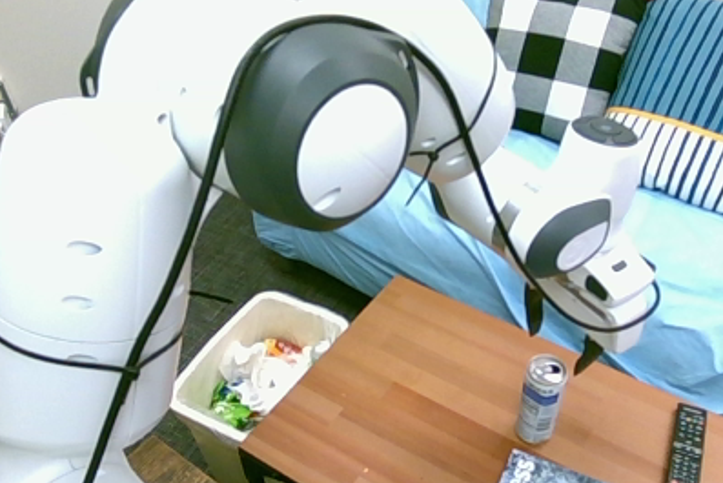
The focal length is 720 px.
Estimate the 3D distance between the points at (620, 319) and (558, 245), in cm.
15.8
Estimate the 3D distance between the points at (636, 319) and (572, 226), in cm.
18.2
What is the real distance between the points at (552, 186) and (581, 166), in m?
0.04
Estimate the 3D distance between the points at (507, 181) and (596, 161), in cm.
8.7
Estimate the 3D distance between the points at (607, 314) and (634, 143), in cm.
20.4
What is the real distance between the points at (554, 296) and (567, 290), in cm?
2.9
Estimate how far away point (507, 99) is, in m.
0.51
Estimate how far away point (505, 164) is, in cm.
73.1
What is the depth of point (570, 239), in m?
0.69
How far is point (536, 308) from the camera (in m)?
0.95
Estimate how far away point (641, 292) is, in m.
0.80
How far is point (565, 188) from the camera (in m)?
0.69
